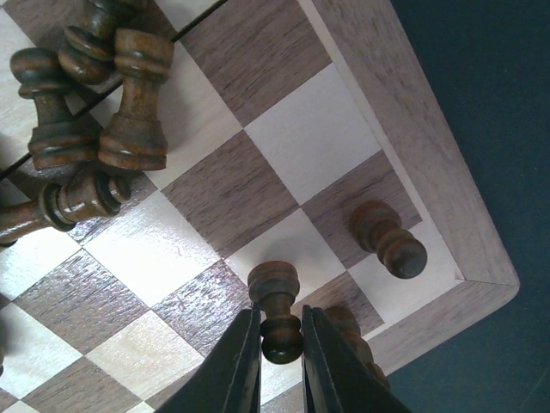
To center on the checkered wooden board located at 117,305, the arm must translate left.
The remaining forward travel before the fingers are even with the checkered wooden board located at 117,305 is 1.3 centimeters.
